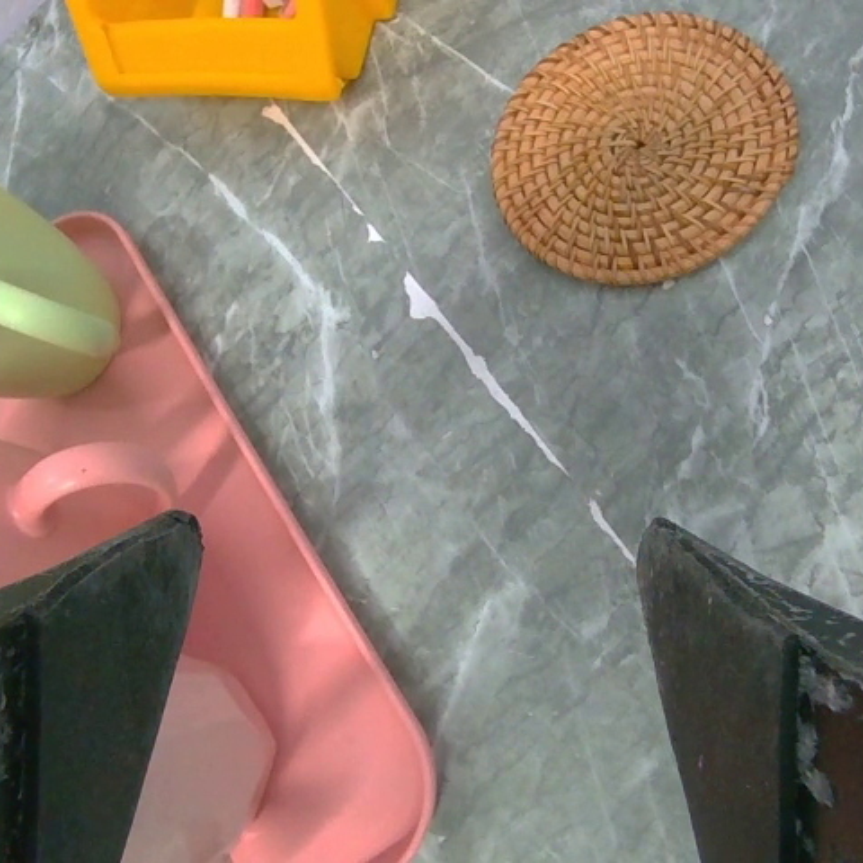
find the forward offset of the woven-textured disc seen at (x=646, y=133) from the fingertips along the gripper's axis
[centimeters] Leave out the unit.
18.0
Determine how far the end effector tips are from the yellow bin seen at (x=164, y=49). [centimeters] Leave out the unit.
26.3
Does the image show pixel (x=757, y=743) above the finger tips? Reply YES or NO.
NO.
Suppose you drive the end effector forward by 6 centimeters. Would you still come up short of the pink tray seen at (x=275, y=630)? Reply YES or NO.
NO.
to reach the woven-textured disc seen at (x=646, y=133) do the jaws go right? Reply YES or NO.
YES.
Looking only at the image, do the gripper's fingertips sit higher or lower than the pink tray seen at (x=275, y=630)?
Higher.
